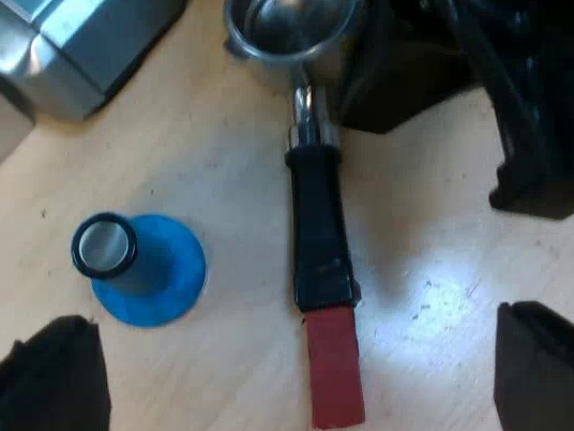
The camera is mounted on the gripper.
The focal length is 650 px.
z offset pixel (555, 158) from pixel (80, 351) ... 3.1 cm
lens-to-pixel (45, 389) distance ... 9.5 cm
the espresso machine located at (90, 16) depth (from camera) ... 27.1 cm
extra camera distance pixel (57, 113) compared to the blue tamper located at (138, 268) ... 5.7 cm
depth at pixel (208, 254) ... 29.7 cm
